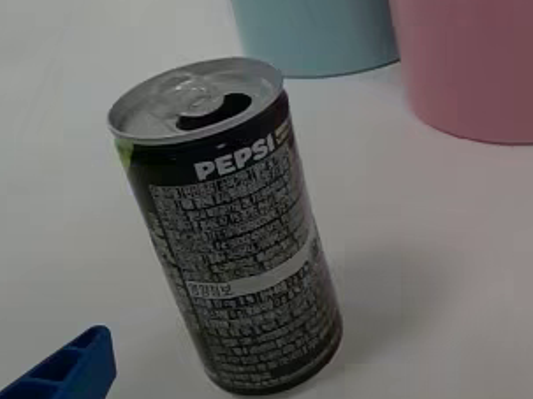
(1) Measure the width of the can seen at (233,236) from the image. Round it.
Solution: approx. 5 centimeters
